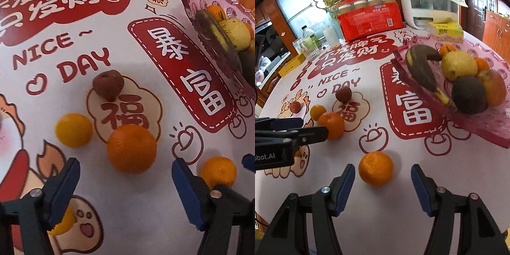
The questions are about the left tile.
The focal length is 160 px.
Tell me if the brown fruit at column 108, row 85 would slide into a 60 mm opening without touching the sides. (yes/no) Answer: yes
